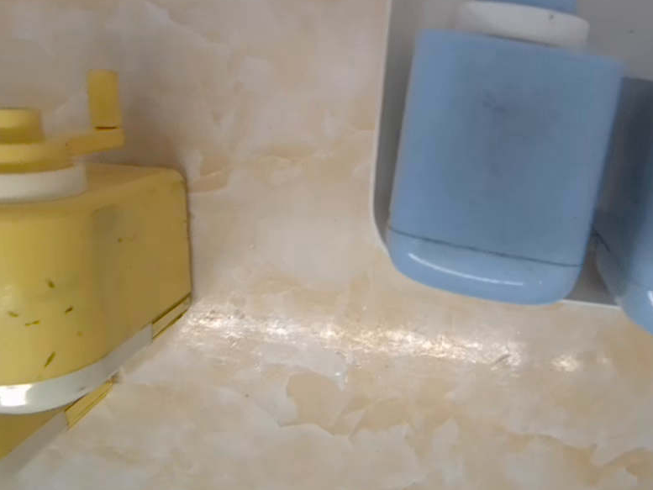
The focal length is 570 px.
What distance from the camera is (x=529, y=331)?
22.8cm

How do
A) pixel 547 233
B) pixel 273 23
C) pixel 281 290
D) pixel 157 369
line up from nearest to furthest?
pixel 547 233 < pixel 273 23 < pixel 281 290 < pixel 157 369

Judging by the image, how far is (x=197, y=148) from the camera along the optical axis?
24.5 centimetres

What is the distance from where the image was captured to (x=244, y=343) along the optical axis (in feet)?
0.860

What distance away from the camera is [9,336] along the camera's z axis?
182 mm

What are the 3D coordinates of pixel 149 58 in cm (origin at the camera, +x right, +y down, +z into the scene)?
(-6.9, -7.0, 24.1)

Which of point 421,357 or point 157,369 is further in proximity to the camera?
point 157,369

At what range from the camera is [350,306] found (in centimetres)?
24.5

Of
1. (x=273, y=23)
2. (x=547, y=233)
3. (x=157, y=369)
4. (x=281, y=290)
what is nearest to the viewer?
(x=547, y=233)

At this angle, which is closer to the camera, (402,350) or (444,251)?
(444,251)

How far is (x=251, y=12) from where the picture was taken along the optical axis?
8.88 inches

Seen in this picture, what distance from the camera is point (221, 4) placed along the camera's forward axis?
0.228 m

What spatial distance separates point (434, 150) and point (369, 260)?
0.102 m

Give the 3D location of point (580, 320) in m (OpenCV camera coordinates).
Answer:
(0.106, 0.029, 0.221)

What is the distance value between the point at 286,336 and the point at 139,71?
0.119 metres

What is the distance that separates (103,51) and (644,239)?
215mm

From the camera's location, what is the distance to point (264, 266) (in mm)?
251

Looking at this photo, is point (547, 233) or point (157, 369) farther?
point (157, 369)

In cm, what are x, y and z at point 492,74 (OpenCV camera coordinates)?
(4.1, -3.9, 13.3)

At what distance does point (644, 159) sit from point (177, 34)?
180mm

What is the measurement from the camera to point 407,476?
260mm

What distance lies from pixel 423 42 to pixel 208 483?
229 mm

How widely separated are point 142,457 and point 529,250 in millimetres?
227
